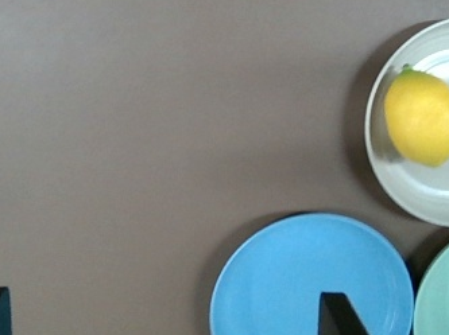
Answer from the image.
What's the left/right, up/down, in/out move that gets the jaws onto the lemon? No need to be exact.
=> Right: 20 centimetres, up: 5 centimetres and forward: 28 centimetres
